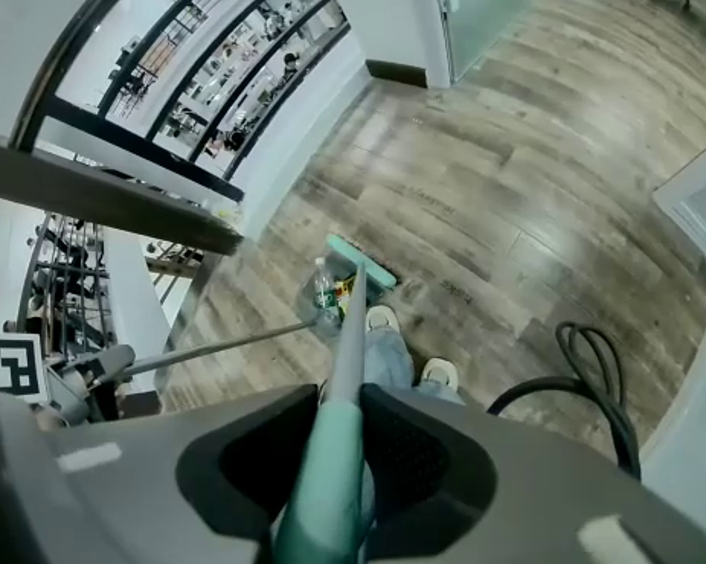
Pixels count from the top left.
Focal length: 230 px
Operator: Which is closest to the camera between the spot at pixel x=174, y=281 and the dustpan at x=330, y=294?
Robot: dustpan at x=330, y=294
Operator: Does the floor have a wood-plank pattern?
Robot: Yes, it does
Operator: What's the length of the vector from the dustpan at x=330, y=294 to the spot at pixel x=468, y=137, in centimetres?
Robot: 75.9
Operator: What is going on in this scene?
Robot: A gripper is holding a pole with a green end, which leads down to a broom on a wood-look floor. The broom is by a dustpan holding a plastic bottle and other litter, and someone in pale shoes stands close by. A railing on the left overlooks a lower area with people in it.
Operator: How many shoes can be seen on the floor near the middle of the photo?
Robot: Two
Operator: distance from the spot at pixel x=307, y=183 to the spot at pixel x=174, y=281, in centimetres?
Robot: 299.7
